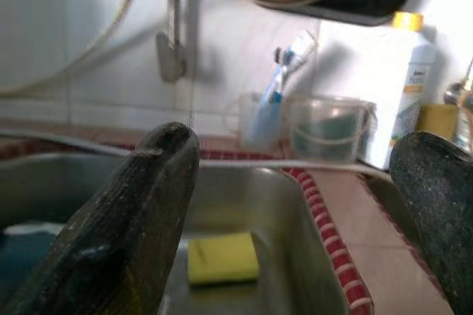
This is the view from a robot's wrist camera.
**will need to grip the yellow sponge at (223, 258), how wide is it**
64 millimeters

